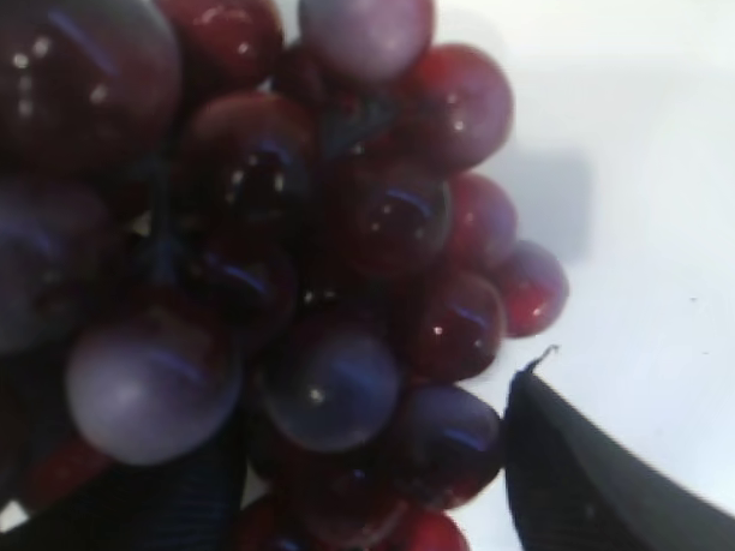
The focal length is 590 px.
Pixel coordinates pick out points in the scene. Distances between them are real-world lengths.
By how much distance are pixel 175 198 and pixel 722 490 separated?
0.572 ft

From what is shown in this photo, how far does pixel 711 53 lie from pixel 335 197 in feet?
0.381

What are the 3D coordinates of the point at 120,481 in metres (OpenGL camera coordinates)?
(-0.033, -0.027, -0.080)

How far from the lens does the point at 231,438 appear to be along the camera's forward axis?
4.13 inches

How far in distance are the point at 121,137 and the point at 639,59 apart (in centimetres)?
12.0

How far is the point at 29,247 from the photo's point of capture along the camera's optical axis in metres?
0.057

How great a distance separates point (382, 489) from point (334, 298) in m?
0.029

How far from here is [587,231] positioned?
0.140m

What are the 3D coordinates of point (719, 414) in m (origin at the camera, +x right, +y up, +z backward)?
(0.096, -0.038, -0.165)

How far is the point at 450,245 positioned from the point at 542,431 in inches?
1.35

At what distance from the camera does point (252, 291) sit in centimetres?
7.0

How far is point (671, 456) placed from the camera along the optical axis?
0.163 metres

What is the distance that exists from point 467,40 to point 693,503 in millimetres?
93

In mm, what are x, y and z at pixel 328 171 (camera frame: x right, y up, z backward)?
(-5, 13, -75)

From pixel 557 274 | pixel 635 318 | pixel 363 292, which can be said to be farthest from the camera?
pixel 635 318

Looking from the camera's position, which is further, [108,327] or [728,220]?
[728,220]

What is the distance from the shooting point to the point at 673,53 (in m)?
0.137

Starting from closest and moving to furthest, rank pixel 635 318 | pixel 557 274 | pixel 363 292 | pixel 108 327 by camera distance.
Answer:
pixel 108 327
pixel 363 292
pixel 557 274
pixel 635 318

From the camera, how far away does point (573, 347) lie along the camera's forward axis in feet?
0.479

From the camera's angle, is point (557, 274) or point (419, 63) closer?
point (419, 63)

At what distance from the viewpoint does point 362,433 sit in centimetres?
7.6

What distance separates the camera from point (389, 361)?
3.08 inches

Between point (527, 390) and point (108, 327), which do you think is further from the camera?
point (527, 390)
